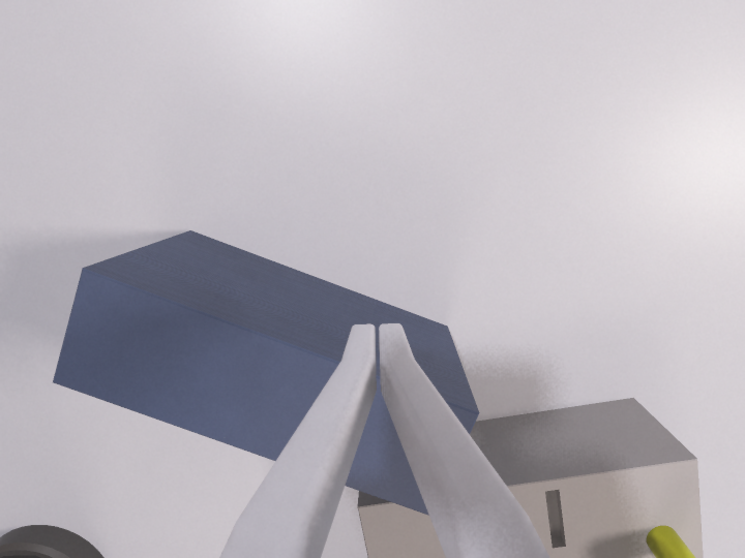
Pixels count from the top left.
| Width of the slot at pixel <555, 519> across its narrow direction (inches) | 0.3 |
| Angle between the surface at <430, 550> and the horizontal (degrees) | 0 |
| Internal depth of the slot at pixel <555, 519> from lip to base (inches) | 0.3 |
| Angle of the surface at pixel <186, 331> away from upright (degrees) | 90 |
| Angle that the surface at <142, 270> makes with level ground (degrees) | 90 |
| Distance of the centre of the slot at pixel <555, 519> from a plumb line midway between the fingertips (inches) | 5.9 |
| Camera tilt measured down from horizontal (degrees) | 77 |
